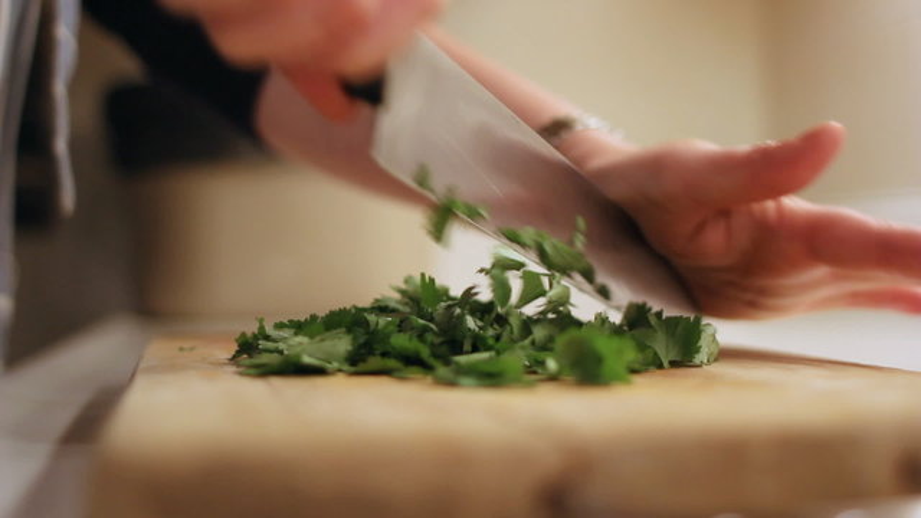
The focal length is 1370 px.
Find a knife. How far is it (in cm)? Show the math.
Location: (505, 173)
Endpoints: (379, 81), (692, 311)
Size in the image = sqrt((692 - 379)^2 + (311 - 81)^2) = 388 px
Physical size ≈ 17.2 cm
Distance from the camera = focal length * physical size / size in the image = 1370 * 17.2 / 388 = 60.7 cm
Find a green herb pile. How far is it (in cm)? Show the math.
Location: (485, 325)
Endpoints: (239, 338), (710, 325)
Size in the image = sqrt((710 - 239)^2 + (338 - 325)^2) = 471 px
Physical size ≈ 18.6 cm
Distance from the camera = focal length * physical size / size in the image = 1370 * 18.6 / 471 = 54.1 cm
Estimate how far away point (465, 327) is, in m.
0.536
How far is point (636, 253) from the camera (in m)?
0.624
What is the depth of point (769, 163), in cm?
56.5
